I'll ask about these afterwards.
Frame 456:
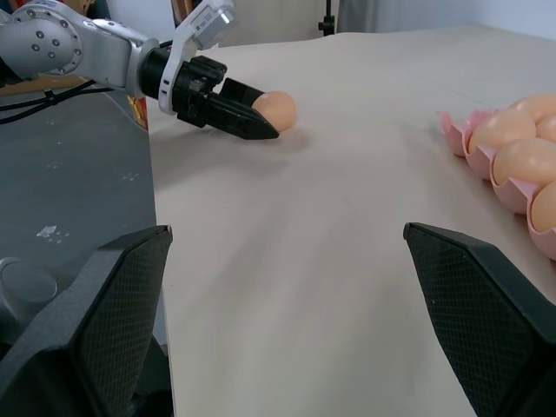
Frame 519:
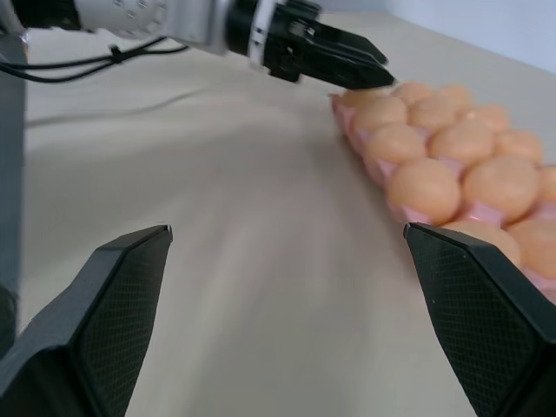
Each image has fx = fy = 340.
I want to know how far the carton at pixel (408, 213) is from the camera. Roughly 20.3cm.
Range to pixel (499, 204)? Roughly 20.4cm.
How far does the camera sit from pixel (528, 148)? Roughly 23.8cm.
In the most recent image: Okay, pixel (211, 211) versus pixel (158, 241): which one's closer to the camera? Pixel (158, 241).
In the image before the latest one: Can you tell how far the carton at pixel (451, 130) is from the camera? Roughly 30.7cm.
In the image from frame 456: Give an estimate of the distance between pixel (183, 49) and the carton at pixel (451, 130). Roughly 25.4cm.
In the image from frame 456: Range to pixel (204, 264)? Roughly 22.0cm.
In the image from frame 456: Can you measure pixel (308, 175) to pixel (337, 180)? Roughly 2.5cm.
